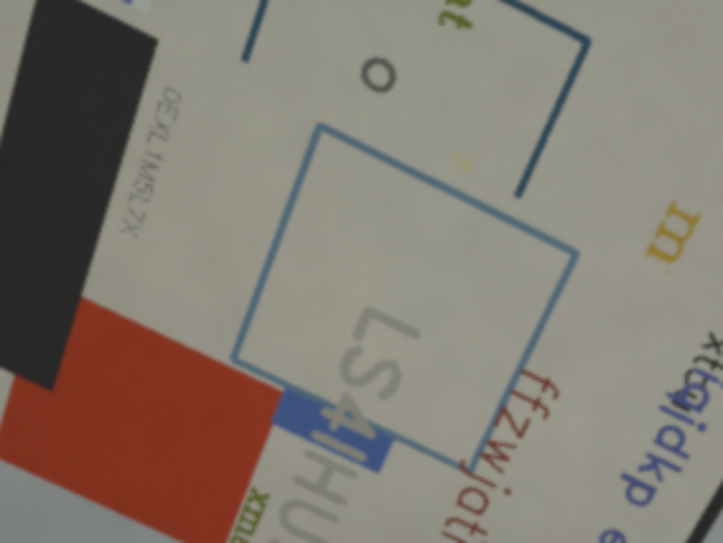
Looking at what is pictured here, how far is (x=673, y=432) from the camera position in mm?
105

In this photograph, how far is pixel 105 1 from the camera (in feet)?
0.405

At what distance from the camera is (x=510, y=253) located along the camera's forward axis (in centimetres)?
10.9

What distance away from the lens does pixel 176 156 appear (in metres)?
0.124
